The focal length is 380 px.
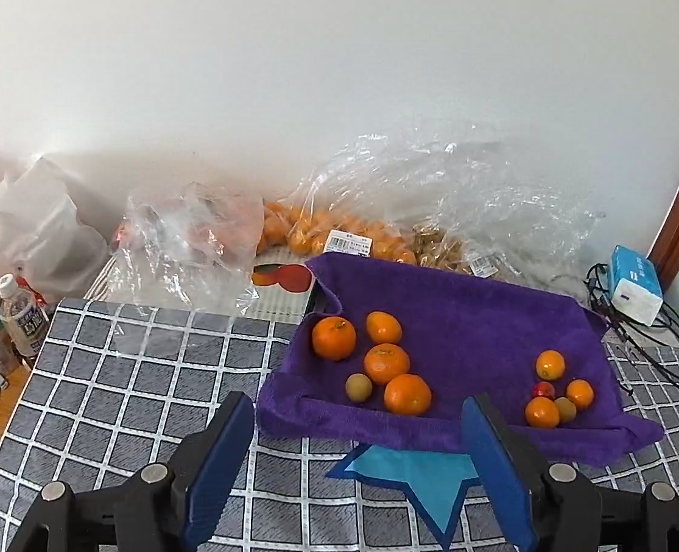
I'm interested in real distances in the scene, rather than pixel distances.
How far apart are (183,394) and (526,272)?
1.429 feet

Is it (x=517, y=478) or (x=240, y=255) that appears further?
(x=240, y=255)

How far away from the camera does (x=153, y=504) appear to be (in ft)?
0.195

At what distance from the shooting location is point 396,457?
0.914 feet

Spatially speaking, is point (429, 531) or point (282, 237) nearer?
point (429, 531)

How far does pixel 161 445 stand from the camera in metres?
0.258

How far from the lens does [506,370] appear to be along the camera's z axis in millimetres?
354

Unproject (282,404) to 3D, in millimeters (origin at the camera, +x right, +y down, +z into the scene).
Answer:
(-44, 96, 270)

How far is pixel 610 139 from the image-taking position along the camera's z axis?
1.501 feet

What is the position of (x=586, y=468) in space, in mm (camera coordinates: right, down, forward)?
(235, 181, 265)

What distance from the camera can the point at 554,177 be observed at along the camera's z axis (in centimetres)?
50.7

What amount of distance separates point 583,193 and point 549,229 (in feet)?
0.444

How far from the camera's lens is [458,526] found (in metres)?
0.230

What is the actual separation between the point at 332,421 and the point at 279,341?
109mm

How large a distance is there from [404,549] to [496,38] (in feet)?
1.881

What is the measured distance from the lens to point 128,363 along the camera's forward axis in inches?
12.37

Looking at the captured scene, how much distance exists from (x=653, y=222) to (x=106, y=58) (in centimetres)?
98.5

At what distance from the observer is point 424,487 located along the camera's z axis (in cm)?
25.8

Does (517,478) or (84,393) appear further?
(84,393)

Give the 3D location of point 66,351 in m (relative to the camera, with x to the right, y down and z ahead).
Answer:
(-0.282, 0.071, 0.304)

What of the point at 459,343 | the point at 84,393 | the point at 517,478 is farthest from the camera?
the point at 459,343

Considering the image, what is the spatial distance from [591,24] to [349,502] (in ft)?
2.150

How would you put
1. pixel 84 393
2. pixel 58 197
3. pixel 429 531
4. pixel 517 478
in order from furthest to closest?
1. pixel 58 197
2. pixel 84 393
3. pixel 429 531
4. pixel 517 478
